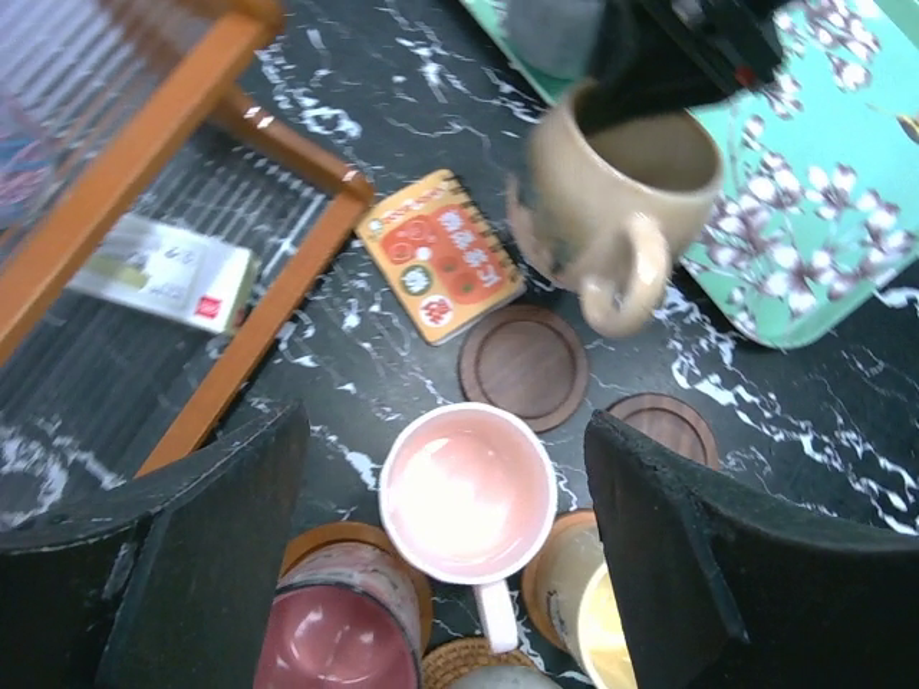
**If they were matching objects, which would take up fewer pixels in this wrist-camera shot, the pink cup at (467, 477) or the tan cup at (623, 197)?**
the pink cup

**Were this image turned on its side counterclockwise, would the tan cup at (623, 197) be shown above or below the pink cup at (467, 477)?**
above

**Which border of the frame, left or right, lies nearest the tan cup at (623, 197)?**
right

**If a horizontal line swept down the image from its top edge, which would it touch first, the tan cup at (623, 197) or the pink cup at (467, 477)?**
the tan cup

